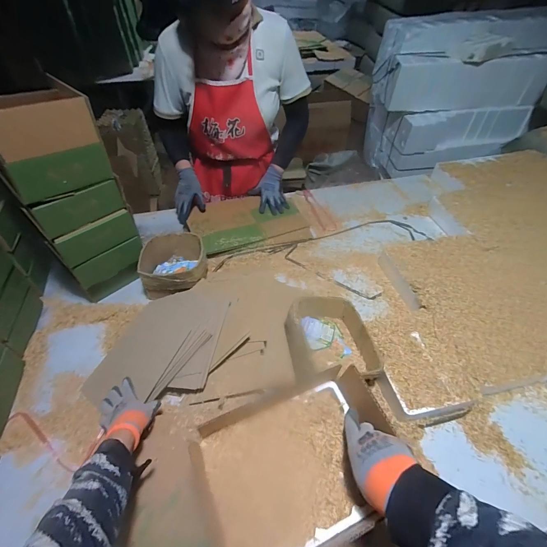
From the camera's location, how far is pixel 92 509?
0.38m

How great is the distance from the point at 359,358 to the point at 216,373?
0.36 metres

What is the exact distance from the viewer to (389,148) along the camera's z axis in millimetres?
2014

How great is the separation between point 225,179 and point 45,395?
0.89 m

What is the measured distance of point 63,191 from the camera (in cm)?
69.2

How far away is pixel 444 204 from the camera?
3.790ft

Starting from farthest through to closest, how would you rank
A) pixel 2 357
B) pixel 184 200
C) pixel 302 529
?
pixel 184 200 > pixel 2 357 > pixel 302 529

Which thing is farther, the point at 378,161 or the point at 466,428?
the point at 378,161

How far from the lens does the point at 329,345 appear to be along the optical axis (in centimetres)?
78.3

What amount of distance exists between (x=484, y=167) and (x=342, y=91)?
1465 mm

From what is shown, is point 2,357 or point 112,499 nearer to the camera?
point 112,499

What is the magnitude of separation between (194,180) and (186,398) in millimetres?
753

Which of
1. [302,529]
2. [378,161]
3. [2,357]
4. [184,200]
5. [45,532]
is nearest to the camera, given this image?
[45,532]

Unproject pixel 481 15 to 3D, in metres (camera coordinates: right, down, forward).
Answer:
(1.228, -1.522, 1.795)

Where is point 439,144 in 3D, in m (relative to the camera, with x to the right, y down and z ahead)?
(1.012, -0.788, 1.858)

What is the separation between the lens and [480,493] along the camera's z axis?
1.964 ft

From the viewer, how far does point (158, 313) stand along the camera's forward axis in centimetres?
85.6

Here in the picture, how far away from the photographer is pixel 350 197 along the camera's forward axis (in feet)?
4.30

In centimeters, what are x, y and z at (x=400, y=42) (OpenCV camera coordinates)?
(72.0, -130.8, 172.5)

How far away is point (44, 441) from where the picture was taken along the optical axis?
0.68 meters

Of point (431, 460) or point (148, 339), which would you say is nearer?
point (431, 460)

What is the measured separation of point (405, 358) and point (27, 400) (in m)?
0.92

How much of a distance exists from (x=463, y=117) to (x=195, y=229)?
68.68 inches
